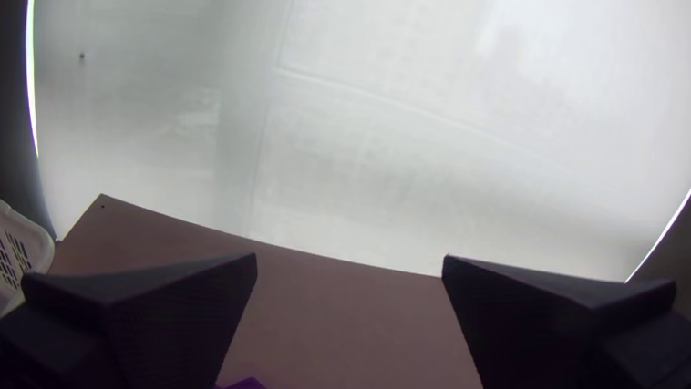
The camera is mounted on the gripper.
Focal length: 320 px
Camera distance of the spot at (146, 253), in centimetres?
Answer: roughly 36.2 cm
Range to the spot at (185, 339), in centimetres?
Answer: roughly 6.3 cm
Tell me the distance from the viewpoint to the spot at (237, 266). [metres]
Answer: roughly 0.092 m
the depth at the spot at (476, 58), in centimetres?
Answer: roughly 42.3 cm
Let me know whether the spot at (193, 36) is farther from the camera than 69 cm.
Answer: no
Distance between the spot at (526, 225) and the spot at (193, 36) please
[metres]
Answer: roughly 0.732 m
